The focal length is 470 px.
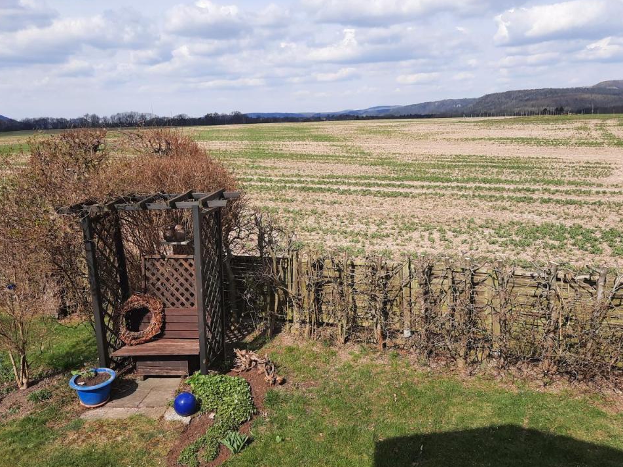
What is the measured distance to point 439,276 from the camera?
311 inches

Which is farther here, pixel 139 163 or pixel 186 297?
pixel 139 163

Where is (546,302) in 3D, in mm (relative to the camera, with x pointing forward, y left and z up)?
(7183, -3682, -1077)

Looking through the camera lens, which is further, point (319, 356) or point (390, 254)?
point (390, 254)

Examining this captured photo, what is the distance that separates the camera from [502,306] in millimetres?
7464

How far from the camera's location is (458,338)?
26.4 ft

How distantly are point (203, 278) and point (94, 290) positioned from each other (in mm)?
1835

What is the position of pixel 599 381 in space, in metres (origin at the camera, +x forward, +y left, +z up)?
(7.20, -4.53, -2.33)

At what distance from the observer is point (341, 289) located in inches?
351

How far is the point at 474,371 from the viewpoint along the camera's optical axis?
312 inches

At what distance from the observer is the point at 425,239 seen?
16268 millimetres

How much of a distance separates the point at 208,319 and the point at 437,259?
4175 mm

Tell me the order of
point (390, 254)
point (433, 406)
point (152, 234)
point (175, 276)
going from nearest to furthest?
1. point (433, 406)
2. point (175, 276)
3. point (152, 234)
4. point (390, 254)

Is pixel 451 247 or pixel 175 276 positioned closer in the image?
pixel 175 276

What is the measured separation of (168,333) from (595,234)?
48.3ft

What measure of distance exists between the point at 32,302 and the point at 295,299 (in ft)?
14.9

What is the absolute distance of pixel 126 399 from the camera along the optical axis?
25.9ft

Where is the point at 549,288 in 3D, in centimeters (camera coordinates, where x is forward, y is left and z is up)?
(707, -368, -85)

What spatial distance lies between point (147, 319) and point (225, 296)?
5.47 feet

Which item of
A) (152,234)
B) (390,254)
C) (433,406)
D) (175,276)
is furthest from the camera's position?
(390,254)

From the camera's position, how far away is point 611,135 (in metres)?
56.9

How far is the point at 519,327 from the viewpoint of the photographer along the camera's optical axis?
24.7 ft

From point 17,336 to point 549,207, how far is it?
66.2 feet
